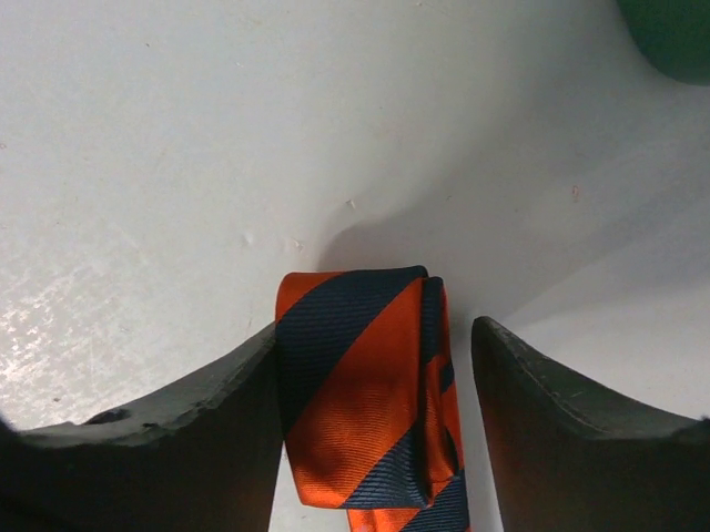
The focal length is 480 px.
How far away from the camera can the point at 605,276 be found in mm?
143

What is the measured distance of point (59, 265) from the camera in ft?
0.496

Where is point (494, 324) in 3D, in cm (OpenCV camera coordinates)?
(3.8, 1.6, 12.9)

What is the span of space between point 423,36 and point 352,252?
0.063 metres

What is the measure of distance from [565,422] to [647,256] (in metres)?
0.094

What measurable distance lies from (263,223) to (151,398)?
6.6 centimetres

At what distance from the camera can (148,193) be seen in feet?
0.466

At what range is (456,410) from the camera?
123 mm

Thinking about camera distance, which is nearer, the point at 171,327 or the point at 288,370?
the point at 288,370

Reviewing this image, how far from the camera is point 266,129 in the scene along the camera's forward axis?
0.441 feet

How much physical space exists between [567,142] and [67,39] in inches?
5.45

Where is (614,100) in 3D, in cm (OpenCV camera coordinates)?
(7.1, -4.6, 12.7)

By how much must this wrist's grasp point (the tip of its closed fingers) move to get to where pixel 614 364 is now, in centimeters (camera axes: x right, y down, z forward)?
(7.8, 1.5, 0.3)

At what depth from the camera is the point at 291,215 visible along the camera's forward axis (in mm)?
142

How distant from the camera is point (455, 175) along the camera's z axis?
13.6cm

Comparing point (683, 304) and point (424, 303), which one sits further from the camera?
point (683, 304)

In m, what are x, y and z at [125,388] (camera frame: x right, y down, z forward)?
(-0.077, 0.041, 0.164)

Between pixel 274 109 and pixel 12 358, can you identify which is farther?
pixel 12 358

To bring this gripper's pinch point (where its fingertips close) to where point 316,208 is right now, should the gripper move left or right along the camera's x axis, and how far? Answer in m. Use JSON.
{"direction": "left", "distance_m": 0.019}

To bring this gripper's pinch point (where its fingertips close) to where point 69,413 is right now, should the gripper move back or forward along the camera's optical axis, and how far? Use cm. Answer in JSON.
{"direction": "forward", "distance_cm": 2.0}

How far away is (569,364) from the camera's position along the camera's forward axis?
0.153 m

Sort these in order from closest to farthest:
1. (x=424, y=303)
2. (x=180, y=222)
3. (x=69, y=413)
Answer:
(x=424, y=303) < (x=180, y=222) < (x=69, y=413)

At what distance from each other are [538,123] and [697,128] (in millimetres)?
45

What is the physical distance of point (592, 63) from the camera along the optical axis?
0.124 m

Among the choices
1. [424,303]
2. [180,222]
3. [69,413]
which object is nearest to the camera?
[424,303]

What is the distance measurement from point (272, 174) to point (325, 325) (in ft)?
0.158

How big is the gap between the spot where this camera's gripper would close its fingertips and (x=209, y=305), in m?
0.054
